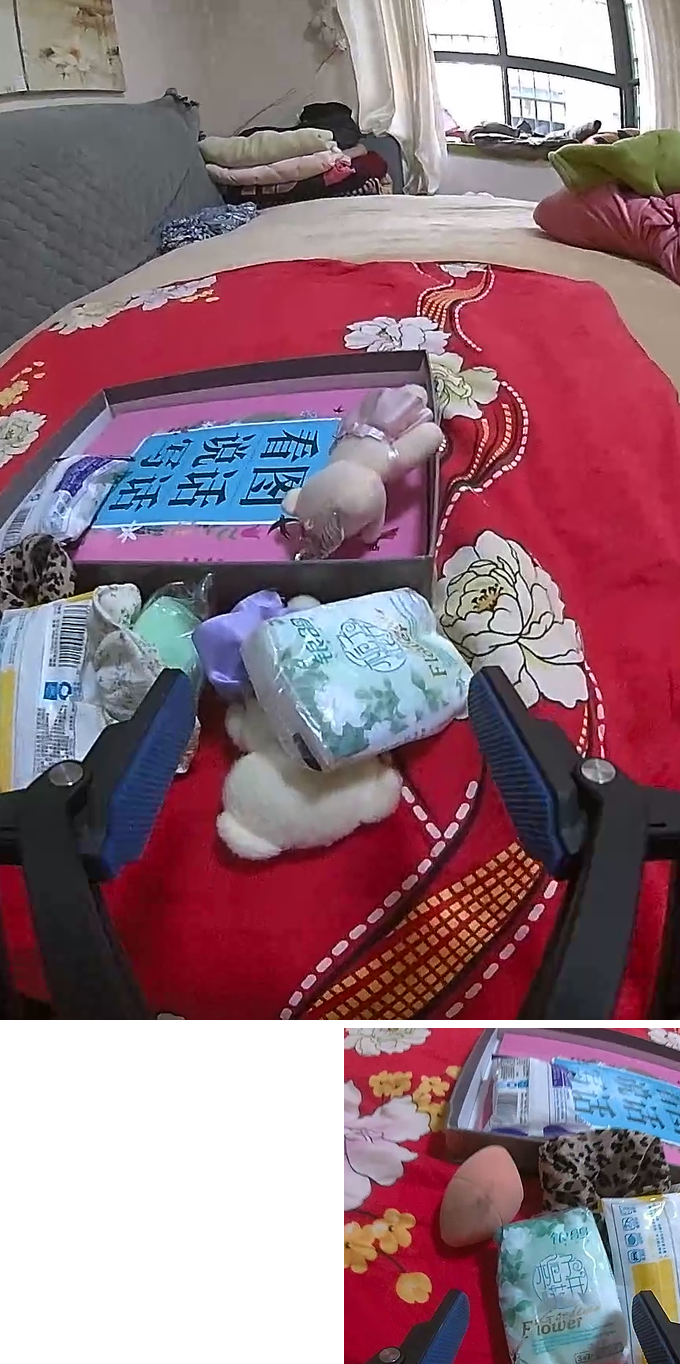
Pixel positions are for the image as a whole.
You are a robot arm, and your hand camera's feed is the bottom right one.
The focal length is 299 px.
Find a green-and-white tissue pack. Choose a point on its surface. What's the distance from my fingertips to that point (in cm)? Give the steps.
Where the fingertips would meet: at (552, 1294), depth ≈ 13.1 cm
Green-and-white tissue pack: at (561, 1297), depth ≈ 12.6 cm
Ahead = object depth - fingertip depth = 12.6 - 13.1 = -0.5 cm
Right of the fingertips ≈ 0.3 cm
Down from the fingertips ≈ 0.0 cm
Distance = sqrt(ahead^2 + right^2 + down^2) = sqrt((-0.5)^2 + 0.3^2 + 0.0^2) = 0.6 cm
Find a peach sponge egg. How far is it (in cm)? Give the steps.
Position in the image: (475, 1200)
Opposite edges: (440, 1232), (516, 1166)
Apparent size = sqrt((516 - 440)^2 + (1232 - 1166)^2) = 101 px
True size ≈ 5.1 cm
Distance from the camera = focal length * true size / apparent size = 299 * 5.1 / 101 = 15.1 cm
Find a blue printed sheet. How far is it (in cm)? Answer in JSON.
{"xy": [635, 1103], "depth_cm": 26.4}
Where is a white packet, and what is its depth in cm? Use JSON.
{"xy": [524, 1093], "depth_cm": 19.8}
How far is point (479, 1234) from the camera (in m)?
0.145
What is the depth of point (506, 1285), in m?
0.134
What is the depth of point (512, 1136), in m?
0.163
